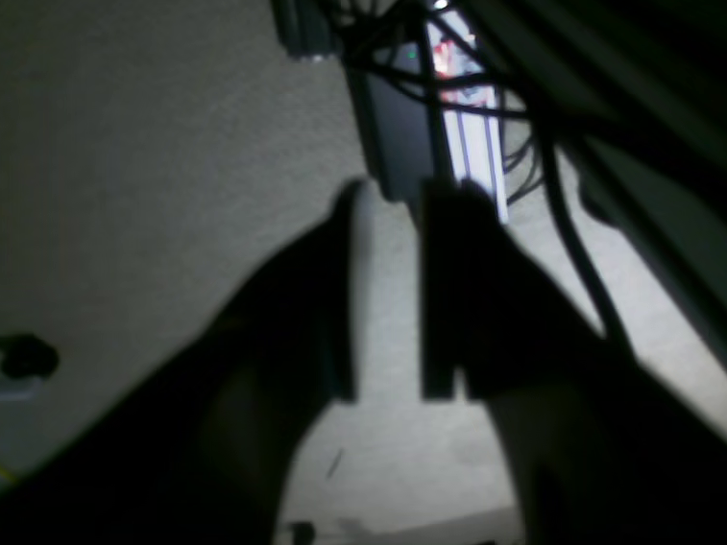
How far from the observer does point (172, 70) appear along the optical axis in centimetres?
61.7

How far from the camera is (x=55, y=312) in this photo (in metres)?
0.86

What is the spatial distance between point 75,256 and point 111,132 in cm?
21.8

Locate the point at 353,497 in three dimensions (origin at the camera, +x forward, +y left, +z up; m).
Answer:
(1.295, 0.019, -0.551)

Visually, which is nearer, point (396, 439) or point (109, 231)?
point (109, 231)

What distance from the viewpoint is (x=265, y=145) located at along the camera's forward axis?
68.2cm

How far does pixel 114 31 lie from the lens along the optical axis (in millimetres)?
589

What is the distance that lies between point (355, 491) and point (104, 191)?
0.91m

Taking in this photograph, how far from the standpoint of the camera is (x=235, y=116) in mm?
655

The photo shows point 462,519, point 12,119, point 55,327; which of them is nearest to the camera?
point 12,119

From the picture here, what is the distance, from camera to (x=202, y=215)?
749 millimetres

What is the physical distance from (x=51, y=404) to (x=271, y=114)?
0.72 metres

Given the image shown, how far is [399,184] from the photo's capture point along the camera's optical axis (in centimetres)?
65.9

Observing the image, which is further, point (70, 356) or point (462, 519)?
point (462, 519)

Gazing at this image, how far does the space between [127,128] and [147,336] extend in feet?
1.23

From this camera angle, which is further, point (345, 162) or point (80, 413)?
point (80, 413)

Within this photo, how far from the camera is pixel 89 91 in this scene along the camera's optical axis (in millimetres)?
633

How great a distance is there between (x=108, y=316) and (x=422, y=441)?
2.225 ft

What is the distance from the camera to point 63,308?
85.1 cm

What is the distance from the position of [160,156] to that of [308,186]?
7.42 inches

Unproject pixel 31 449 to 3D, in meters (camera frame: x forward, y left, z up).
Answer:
(1.091, 0.646, -0.347)

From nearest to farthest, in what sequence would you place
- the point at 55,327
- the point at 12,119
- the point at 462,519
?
the point at 12,119 < the point at 55,327 < the point at 462,519

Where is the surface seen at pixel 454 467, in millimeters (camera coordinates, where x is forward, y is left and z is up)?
(1232, -220, -463)
